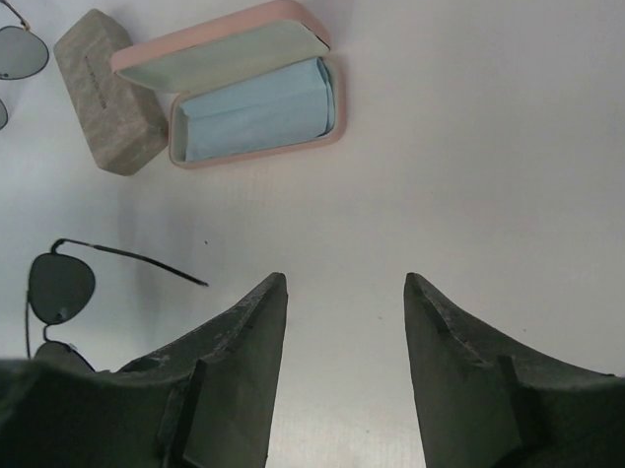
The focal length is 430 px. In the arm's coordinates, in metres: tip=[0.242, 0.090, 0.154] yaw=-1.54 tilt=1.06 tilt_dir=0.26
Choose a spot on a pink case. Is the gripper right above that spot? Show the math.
Pink case: at (225, 55)
Spot straight below the gripper: (427, 283)
Offset right in the image ≈ -0.132 m
Offset up in the image ≈ 0.163 m
Image right, in the arm's axes = (cos(yaw), sin(yaw)) = (cos(-1.54), sin(-1.54)) = (0.031, -1.000)
Image up, in the arm's axes = (-sin(yaw), cos(yaw)) = (1.000, 0.031)
Move = offset right × image right + offset up × image up = -0.132 × (0.031, -1.000) + 0.163 × (1.000, 0.031) = (0.159, 0.137) m
Target = tip + move = (0.242, 0.090) + (0.159, 0.137) = (0.401, 0.227) m
Distance to move = √(0.159² + 0.137²) = 0.210 m
Lined up (within 0.02 m)? 0.210 ≥ 0.02, so no
